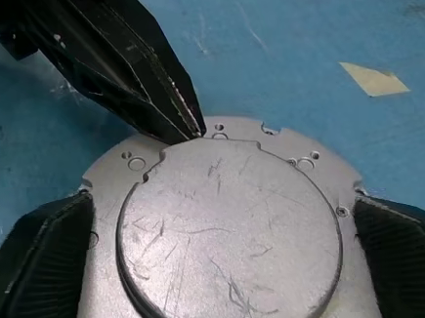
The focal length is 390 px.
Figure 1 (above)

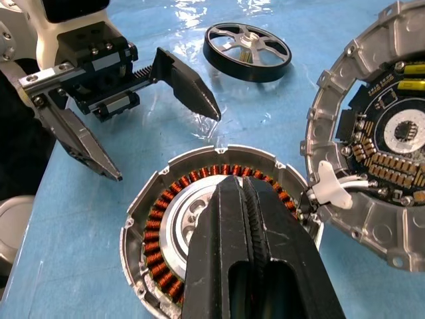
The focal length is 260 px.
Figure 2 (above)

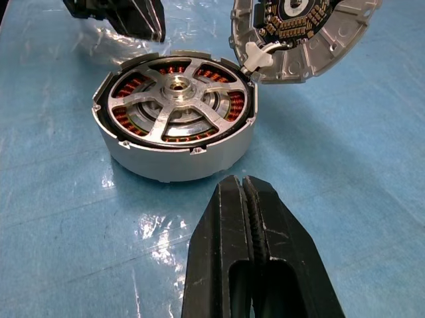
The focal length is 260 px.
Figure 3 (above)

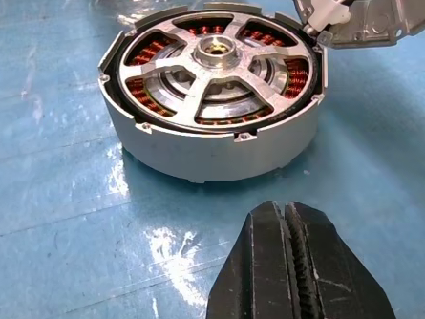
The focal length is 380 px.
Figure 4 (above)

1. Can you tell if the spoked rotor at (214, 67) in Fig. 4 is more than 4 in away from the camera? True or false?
True
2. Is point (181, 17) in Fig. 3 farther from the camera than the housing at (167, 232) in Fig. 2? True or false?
True
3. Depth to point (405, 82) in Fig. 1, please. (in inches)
Around 8.6 in
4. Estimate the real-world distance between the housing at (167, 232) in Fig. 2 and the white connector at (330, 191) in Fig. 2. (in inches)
Around 3.1 in
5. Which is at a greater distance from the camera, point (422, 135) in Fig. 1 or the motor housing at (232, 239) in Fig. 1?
Point (422, 135) in Fig. 1
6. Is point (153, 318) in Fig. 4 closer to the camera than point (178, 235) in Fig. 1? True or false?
False
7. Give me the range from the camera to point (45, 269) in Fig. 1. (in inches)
Around 2.6 in
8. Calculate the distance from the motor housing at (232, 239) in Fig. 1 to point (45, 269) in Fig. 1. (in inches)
Around 1.6 in
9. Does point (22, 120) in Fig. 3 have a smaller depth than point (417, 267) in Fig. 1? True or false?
False
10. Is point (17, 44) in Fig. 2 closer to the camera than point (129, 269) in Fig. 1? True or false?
False
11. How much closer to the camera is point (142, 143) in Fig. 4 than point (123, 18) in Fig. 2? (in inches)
9.9 in
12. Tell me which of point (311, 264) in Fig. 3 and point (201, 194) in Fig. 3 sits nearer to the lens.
Point (311, 264) in Fig. 3
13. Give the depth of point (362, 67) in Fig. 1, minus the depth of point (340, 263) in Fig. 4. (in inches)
6.0 in
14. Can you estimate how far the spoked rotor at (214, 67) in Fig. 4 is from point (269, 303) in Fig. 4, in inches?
Around 4.5 in
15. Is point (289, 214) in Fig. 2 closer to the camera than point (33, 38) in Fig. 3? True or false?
True
